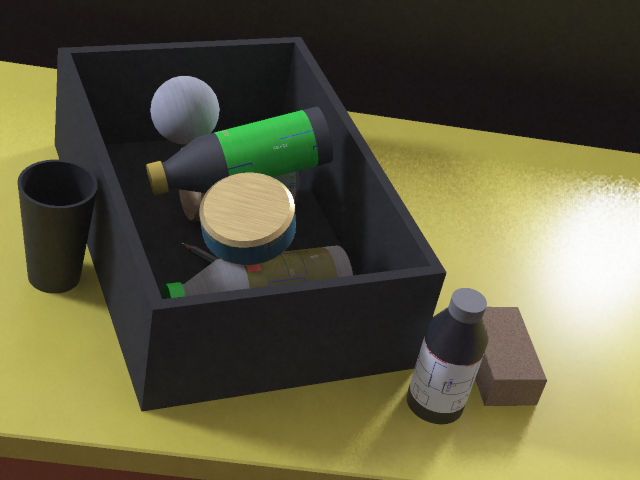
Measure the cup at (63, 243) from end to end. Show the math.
True span ≈ 12.2 cm
Opposite edges: (55, 160), (68, 290)
Span in the image = √((68 - 55)² + (290 - 160)²) = 131 px
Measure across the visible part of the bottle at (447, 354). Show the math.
True span ≈ 5.1 cm
Opposite edges: (422, 346), (479, 365)
Span in the image = √((479 - 422)² + (365 - 346)²) = 60 px
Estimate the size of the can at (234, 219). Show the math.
True span ≈ 8.2 cm
Opposite edges: (201, 224), (294, 213)
Span in the image = √((294 - 201)² + (224 - 213)²) = 94 px
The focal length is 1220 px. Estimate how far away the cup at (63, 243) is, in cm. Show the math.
Depth = focal length · true span / span in the image = 1220 · 12.2 / 131 = 113.6 cm
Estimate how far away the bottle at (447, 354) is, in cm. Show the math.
Depth = focal length · true span / span in the image = 1220 · 5.1 / 60 = 103.7 cm
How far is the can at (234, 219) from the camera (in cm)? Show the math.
Depth = focal length · true span / span in the image = 1220 · 8.2 / 94 = 106.4 cm
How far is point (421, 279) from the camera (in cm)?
104.6
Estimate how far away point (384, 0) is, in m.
1.479
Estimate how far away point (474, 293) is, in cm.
102.6
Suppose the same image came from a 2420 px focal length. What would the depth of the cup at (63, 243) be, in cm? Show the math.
Depth = focal length · true span / span in the image = 2420 · 12.2 / 131 = 225.4 cm
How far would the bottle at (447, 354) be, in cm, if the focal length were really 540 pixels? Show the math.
Depth = focal length · true span / span in the image = 540 · 5.1 / 60 = 45.9 cm
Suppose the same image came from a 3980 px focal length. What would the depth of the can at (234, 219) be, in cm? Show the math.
Depth = focal length · true span / span in the image = 3980 · 8.2 / 94 = 347.2 cm
